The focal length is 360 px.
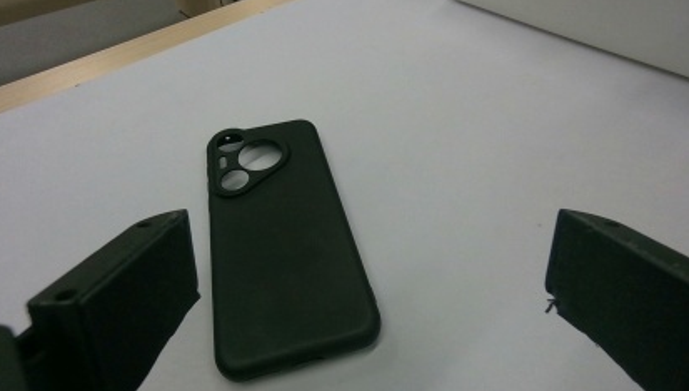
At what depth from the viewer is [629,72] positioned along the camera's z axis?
314 millimetres

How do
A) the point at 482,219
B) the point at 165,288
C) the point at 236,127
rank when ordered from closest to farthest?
the point at 165,288 < the point at 482,219 < the point at 236,127

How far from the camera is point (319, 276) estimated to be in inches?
7.10

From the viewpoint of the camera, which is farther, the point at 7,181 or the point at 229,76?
the point at 229,76

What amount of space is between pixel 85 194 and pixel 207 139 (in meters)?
0.08

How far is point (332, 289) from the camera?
17.5 centimetres

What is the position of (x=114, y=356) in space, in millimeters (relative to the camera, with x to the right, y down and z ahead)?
(-40, 28, 62)

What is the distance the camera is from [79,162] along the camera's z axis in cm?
24.0

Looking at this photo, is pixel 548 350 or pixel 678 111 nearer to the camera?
pixel 548 350

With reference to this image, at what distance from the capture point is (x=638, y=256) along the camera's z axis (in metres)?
0.07

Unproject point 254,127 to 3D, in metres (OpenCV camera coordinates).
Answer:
(-0.063, -0.047, 0.253)

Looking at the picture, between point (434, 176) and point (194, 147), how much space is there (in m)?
0.17

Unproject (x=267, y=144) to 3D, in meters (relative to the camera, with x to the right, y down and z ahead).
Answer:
(-0.052, -0.035, 0.246)

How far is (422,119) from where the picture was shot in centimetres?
27.7

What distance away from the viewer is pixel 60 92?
0.29 m

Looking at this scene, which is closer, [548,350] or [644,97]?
[548,350]

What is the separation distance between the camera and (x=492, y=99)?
11.53 inches

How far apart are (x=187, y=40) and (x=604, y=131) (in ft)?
1.28

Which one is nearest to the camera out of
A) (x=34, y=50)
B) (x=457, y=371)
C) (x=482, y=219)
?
(x=457, y=371)

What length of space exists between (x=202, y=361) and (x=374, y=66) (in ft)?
0.88

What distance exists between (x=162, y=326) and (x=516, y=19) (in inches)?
16.49

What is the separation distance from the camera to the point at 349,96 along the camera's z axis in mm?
296

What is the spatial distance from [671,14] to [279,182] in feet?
1.07
